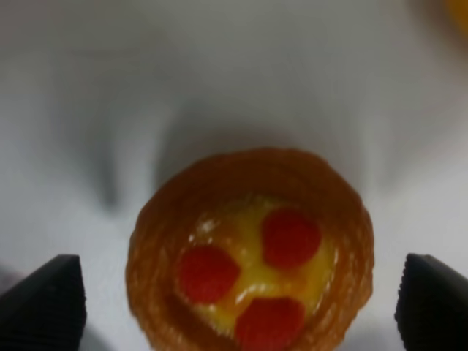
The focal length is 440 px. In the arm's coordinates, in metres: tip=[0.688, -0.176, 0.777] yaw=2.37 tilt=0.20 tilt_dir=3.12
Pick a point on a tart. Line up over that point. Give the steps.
Tart: pixel (250, 252)
Spot straight below the gripper: (249, 291)
Gap right in the image ≈ 0.000 m
Gap up in the image ≈ 0.011 m
Image right, in the arm's axes = (cos(yaw), sin(yaw)) = (cos(2.37), sin(2.37)) = (-0.717, 0.697)
Image up, in the arm's axes = (-sin(yaw), cos(yaw)) = (-0.697, -0.717)
Move = gap right × image right + gap up × image up = 0.000 × (-0.717, 0.697) + 0.011 × (-0.697, -0.717) = (-0.008, -0.008) m
New position = tip + move = (0.688, -0.176) + (-0.008, -0.008) = (0.680, -0.184) m
Distance to move = √((-0.008)² + (-0.008)²) = 0.011 m
Lined up before the move (within 0.02 m)? 0.011 < 0.02, so yes
